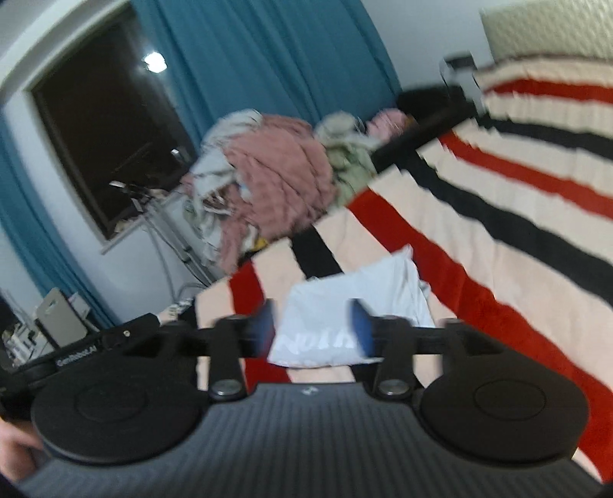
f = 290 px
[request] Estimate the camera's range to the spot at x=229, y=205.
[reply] That's 1.31 metres.
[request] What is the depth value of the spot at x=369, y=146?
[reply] That's 1.34 metres.
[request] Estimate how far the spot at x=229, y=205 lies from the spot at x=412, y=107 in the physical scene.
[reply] Straight line: 1.28 metres.
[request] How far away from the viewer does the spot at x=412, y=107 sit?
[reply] Roughly 1.62 metres from the viewpoint.
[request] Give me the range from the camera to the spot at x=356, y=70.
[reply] Depth: 1.68 metres.
